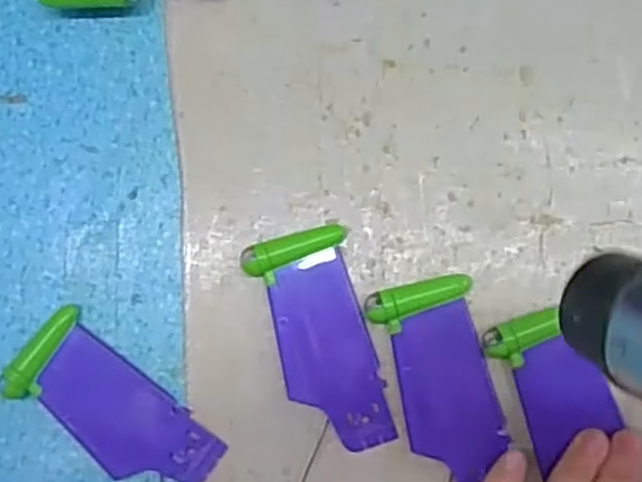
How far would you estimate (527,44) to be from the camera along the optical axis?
0.335 metres

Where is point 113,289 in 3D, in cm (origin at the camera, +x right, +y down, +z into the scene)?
(-8.9, 2.0, 32.8)

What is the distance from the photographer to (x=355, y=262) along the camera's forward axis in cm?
32.9

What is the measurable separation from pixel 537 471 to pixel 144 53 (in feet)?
0.783

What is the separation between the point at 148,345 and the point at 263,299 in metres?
0.052

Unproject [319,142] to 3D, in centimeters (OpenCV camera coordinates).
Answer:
(-0.1, -4.3, 33.3)

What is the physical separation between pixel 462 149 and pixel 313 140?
0.064 meters

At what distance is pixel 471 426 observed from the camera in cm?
31.8

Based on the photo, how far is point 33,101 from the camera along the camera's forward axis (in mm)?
336

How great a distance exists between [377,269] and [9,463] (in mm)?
171

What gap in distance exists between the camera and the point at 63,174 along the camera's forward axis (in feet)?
1.090

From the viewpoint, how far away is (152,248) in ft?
1.078

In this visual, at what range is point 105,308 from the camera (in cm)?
32.7

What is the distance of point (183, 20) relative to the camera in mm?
338

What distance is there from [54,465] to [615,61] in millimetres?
289

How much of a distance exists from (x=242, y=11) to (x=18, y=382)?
183mm

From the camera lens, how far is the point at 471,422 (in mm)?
319

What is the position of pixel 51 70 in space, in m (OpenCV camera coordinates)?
(-0.121, -0.076, 0.336)
